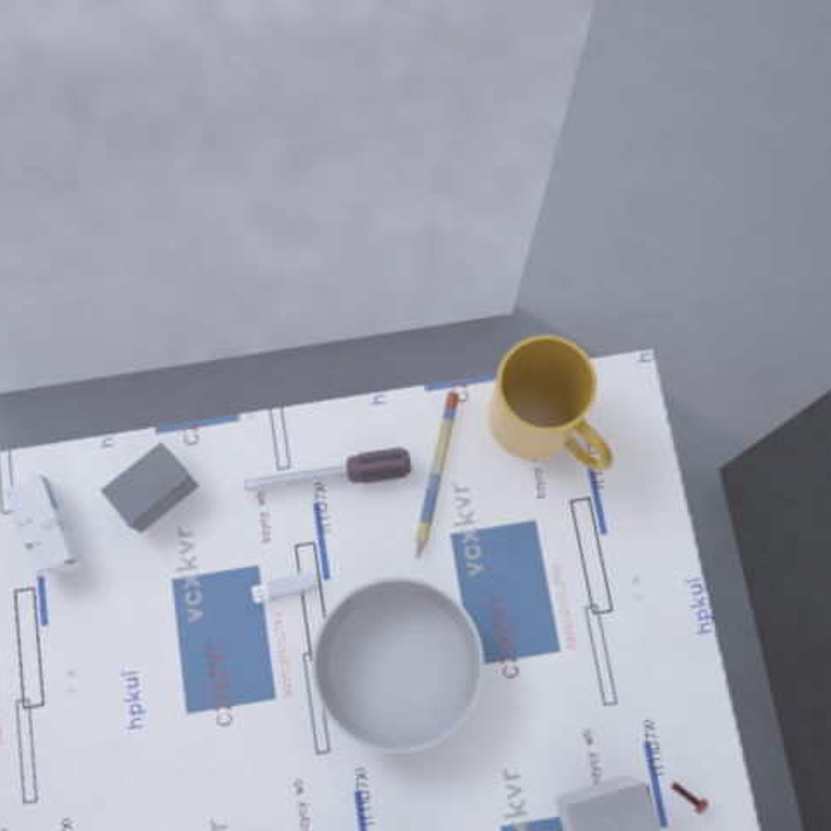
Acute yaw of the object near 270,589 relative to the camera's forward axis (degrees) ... 75
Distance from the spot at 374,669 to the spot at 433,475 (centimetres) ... 15
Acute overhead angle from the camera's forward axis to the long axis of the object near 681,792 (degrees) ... 54
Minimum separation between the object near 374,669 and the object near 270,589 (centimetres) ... 3
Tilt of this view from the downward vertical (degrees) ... 14
